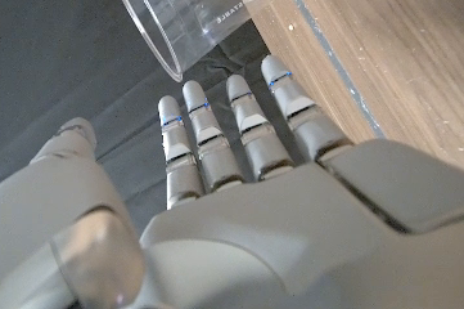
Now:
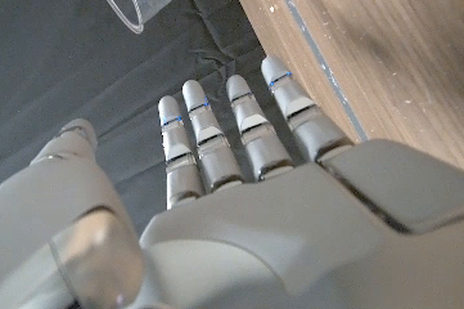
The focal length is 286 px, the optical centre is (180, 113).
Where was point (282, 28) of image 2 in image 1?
[300, 46]
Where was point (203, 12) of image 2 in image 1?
hidden
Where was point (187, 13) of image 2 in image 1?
hidden
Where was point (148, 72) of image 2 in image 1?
[156, 83]
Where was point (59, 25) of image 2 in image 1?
[61, 37]
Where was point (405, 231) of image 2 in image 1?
on the gripper
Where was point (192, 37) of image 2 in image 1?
hidden
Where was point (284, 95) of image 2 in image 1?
on the gripper
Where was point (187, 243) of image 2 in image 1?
on the gripper
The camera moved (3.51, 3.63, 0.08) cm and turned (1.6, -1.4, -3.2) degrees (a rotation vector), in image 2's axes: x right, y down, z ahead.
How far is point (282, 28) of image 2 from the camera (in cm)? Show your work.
In image 1: (300, 46)
Lens distortion: small, but non-square pixels can throw off triangulation
Depth by eye ≈ 34.0 cm
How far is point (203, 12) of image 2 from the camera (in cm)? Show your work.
In image 1: hidden, so can't triangulate
Depth by eye ≈ 59.9 cm
